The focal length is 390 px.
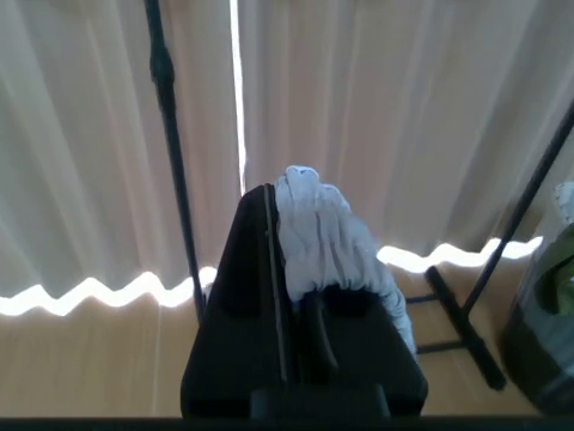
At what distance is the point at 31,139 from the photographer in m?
0.820

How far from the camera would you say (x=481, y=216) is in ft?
4.059

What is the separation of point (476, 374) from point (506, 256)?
17.82 inches

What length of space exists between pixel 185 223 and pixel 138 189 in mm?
305

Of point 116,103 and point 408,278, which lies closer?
point 116,103

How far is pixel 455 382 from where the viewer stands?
104.4 centimetres

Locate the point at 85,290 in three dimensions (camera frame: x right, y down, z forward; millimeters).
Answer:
(-631, 234, 1161)

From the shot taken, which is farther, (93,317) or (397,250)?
(397,250)

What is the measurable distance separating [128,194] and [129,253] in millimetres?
217

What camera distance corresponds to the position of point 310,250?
8.7 cm

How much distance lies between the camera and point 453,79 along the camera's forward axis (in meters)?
0.919

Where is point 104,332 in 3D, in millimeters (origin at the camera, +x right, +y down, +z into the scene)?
(-527, 337, 1077)

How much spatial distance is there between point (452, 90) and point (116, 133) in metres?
0.775

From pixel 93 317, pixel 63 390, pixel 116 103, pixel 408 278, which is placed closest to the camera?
pixel 116 103

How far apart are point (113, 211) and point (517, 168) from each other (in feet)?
3.619

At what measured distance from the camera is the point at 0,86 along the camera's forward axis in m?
0.732

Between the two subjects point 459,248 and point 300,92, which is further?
point 459,248

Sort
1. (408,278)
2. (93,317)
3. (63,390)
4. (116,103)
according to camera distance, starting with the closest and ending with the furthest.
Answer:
(116,103) < (63,390) < (93,317) < (408,278)

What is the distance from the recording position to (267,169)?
0.976 meters

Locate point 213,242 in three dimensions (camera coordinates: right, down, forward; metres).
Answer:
(-0.216, 0.077, 1.119)

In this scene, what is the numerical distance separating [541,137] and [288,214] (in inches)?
47.08

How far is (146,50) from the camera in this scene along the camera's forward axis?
28.95 inches

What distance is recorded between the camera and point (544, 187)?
120.1 cm
